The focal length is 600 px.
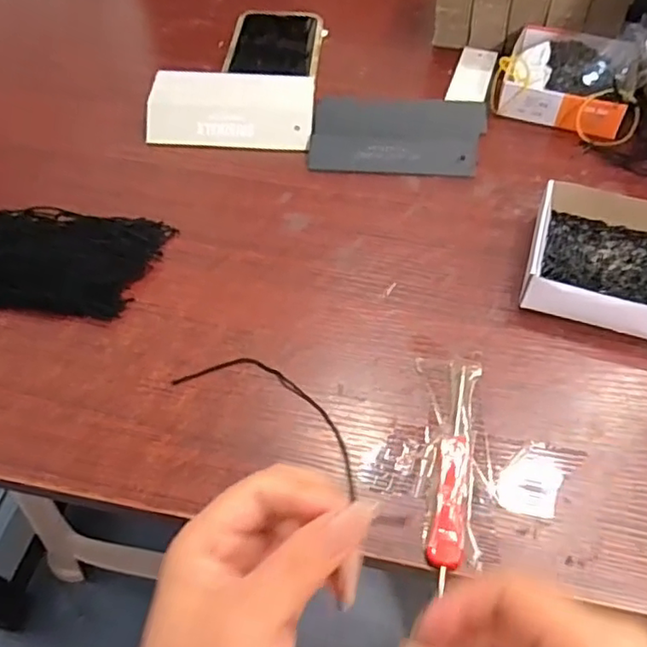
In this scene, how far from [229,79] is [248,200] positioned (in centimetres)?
11.6

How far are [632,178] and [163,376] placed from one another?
0.369 metres

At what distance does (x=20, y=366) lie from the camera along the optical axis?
341 mm

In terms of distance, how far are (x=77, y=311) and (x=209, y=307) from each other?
7.9 centimetres

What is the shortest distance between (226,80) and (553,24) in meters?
0.300

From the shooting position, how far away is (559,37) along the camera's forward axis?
53.1 cm

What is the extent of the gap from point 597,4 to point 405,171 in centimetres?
24.6

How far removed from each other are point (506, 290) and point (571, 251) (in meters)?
0.054

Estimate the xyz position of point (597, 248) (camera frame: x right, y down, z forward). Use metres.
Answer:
(0.183, -0.050, 0.395)

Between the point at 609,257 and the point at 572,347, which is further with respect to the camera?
the point at 609,257

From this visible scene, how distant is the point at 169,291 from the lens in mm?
378

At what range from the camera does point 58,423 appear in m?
0.317

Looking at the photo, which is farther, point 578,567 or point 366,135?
point 366,135

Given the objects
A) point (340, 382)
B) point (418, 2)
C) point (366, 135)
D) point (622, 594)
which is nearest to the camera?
point (622, 594)

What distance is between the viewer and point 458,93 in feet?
1.704

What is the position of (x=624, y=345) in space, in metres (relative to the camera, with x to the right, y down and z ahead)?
(0.177, 0.013, 0.346)

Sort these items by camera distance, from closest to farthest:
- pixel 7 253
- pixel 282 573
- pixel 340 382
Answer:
pixel 282 573, pixel 340 382, pixel 7 253

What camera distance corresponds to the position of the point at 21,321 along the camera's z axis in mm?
365

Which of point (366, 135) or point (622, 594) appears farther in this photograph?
point (366, 135)

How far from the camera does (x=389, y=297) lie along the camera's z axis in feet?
1.222

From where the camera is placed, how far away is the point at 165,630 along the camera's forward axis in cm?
20.1

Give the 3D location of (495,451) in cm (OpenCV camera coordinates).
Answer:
(8.9, 6.6, 30.5)

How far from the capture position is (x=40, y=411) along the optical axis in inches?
12.69
